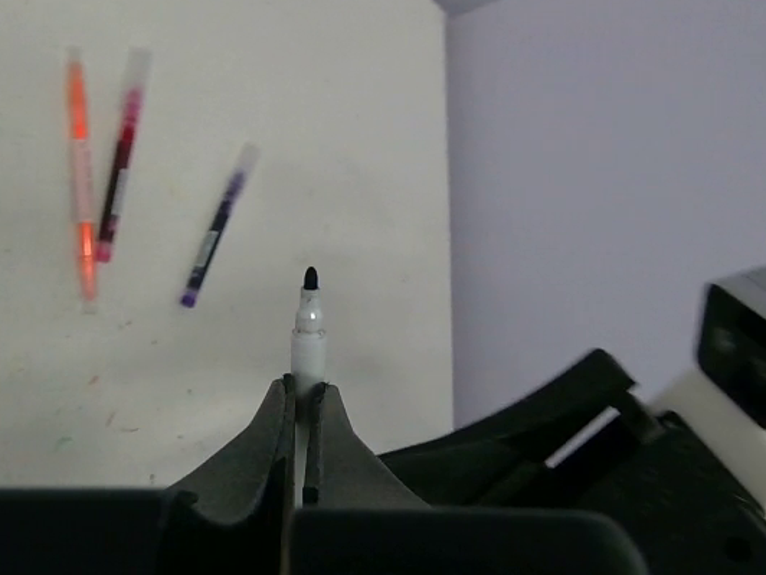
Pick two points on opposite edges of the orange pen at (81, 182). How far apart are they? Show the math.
Real size ≈ 15.0 cm
Endpoints: (74, 48), (89, 302)
Apparent size = √((89 − 74)² + (302 − 48)²) = 254 px
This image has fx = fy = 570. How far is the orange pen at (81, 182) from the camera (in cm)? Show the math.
Distance from the camera = focal length × real size ÷ apparent size = 570 × 15.0 ÷ 254 = 33.7 cm
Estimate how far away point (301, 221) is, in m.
0.50
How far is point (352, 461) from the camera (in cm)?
9.1
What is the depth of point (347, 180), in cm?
55.2
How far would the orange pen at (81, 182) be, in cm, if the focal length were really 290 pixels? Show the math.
Distance from the camera = focal length × real size ÷ apparent size = 290 × 15.0 ÷ 254 = 17.1 cm
